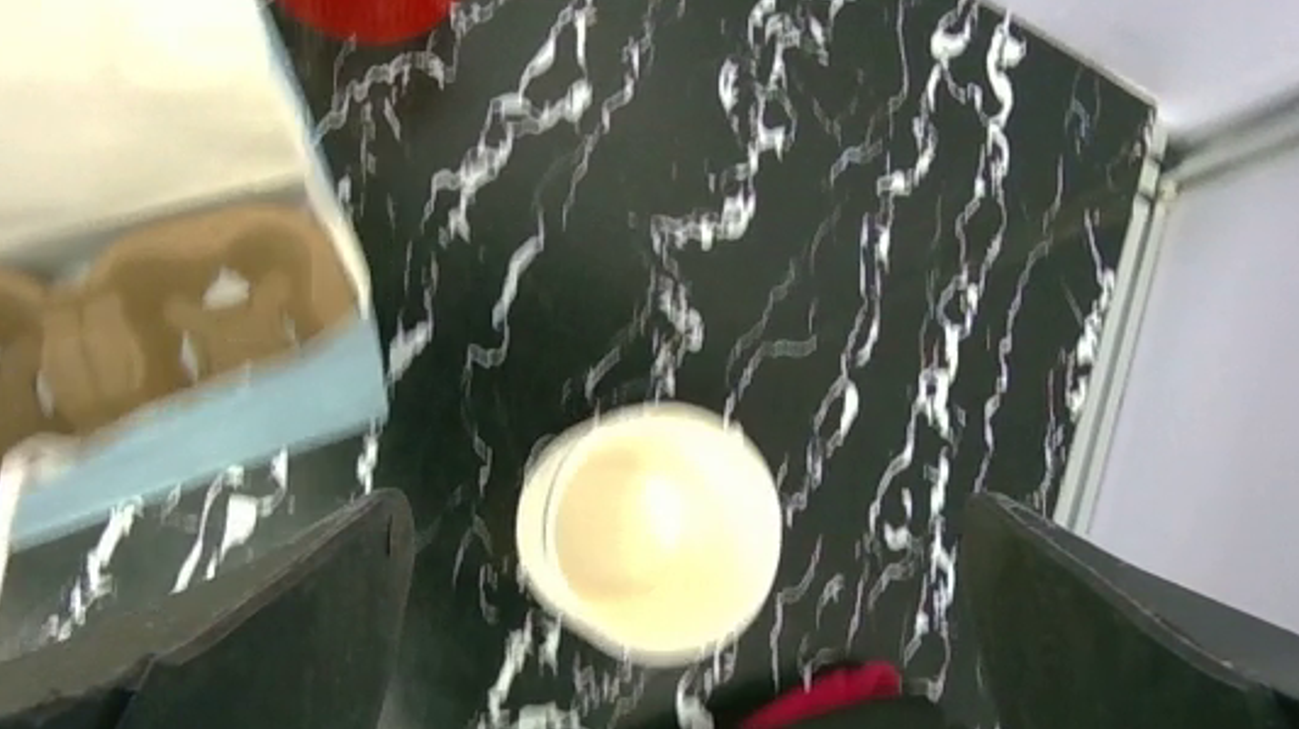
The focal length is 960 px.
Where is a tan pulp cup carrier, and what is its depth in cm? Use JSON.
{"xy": [193, 298], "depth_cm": 44.2}
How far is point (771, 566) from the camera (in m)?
0.355
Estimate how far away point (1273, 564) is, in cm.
49.0
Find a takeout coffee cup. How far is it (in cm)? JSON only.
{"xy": [649, 510], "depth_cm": 42.8}
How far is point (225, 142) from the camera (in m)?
0.373
